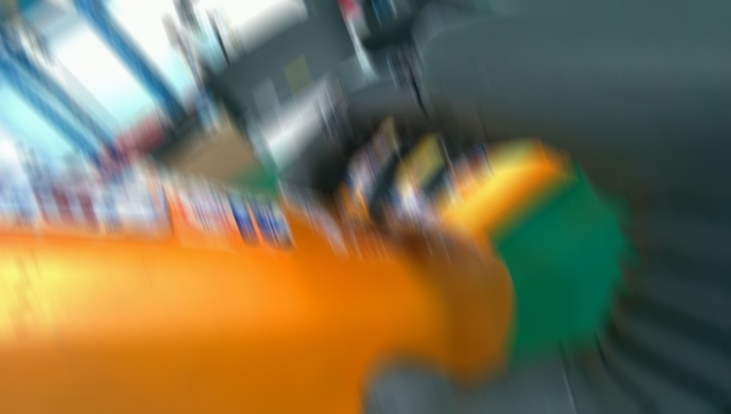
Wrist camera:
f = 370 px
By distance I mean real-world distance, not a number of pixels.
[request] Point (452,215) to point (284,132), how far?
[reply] 0.598 metres
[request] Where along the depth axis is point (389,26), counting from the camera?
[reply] 0.829 metres
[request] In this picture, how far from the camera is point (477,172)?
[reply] 0.272 metres
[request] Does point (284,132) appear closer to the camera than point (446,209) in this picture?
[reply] no
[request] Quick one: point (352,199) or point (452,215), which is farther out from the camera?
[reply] point (352,199)
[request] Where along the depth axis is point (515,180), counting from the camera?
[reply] 0.267 metres
